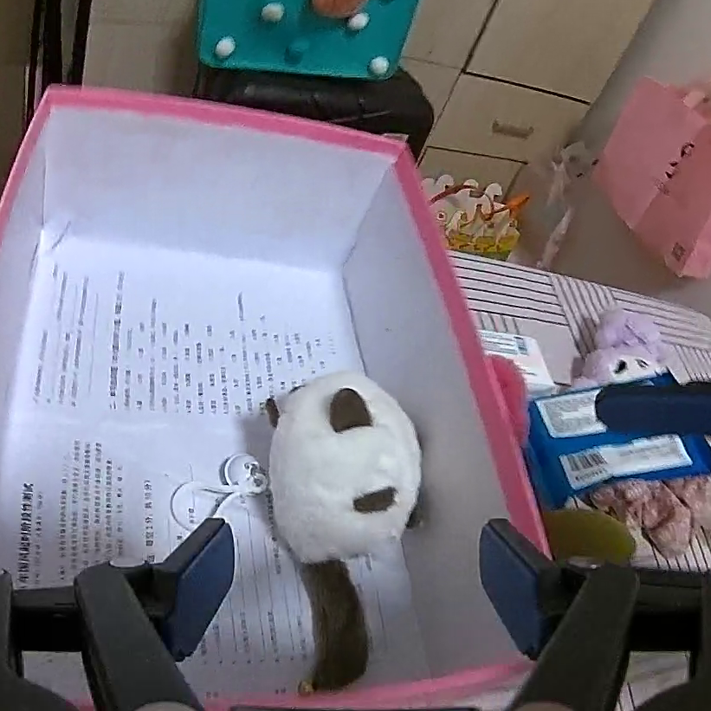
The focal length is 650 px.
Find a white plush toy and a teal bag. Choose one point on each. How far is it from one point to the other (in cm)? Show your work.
White plush toy: at (344, 475), depth: about 25.6 cm
Teal bag: at (313, 8), depth: about 74.2 cm
Difference across the image: about 52.5 cm
Depth difference = 74.2 - 25.6 = 48.6 cm
Distance = sqrt(difference across the image^2 + depth difference^2) = sqrt(52.5^2 + 48.6^2) = 71.5 cm
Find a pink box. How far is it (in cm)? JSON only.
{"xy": [205, 107], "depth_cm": 30.4}
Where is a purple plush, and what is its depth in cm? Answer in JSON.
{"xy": [623, 358], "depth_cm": 41.9}
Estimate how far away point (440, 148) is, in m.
1.24
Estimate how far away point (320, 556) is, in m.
0.27
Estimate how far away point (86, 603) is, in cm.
8.4
